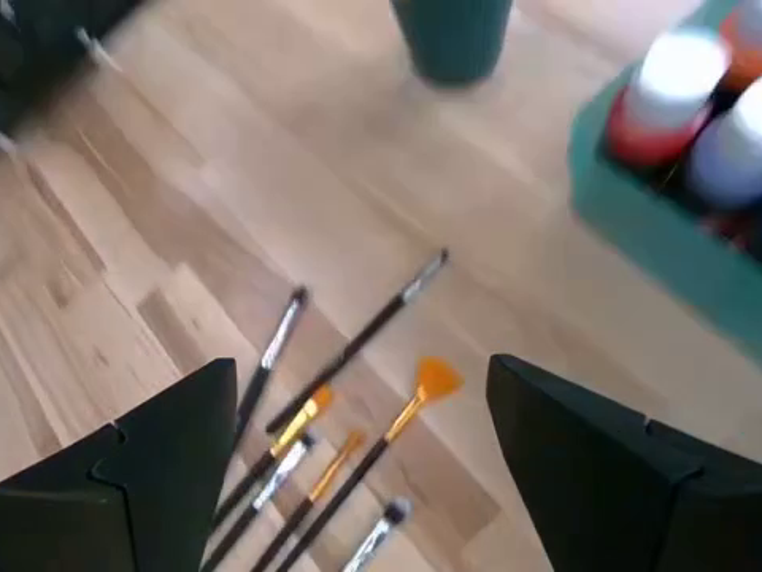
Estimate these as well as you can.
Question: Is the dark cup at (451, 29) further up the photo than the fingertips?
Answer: Yes

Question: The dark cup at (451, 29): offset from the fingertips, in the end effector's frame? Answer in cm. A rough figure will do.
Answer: Right 6 cm, up 9 cm and forward 20 cm

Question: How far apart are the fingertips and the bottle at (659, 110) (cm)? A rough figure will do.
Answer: 16 cm

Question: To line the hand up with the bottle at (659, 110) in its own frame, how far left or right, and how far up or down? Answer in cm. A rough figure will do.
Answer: Right 11 cm and up 5 cm

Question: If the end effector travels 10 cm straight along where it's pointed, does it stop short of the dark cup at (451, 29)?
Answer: Yes

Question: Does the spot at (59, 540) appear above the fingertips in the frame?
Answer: No

